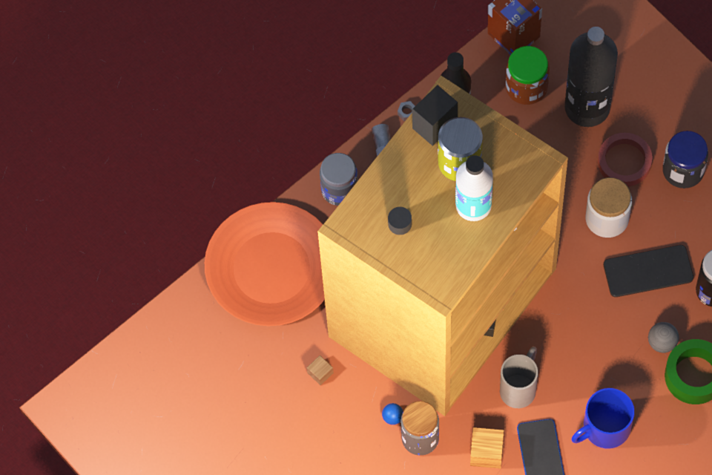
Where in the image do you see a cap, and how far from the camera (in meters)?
(400, 220), 4.770 meters

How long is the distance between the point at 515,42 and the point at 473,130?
0.711 m

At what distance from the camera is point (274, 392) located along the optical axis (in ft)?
17.184

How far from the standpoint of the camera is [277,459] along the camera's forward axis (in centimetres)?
518.8

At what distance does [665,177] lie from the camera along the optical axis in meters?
5.367

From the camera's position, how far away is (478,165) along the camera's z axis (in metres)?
4.649

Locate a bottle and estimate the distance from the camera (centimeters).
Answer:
[590,78], 522.4 centimeters

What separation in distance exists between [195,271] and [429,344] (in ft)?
2.013

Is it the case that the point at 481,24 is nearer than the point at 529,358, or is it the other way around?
the point at 529,358

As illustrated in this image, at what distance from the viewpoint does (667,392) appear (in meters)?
5.218

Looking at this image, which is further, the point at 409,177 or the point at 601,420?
the point at 601,420

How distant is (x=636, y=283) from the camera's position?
529.1 cm

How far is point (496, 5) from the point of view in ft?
17.682

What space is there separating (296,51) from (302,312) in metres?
1.102

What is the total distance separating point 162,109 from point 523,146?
1.518 metres

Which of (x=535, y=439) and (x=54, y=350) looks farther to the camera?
(x=54, y=350)

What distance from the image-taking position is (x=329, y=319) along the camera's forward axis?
203.90 inches

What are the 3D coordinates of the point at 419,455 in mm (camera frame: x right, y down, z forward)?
(116, 397, 5177)

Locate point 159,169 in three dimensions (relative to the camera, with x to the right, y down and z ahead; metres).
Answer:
(-0.425, -0.147, 6.131)
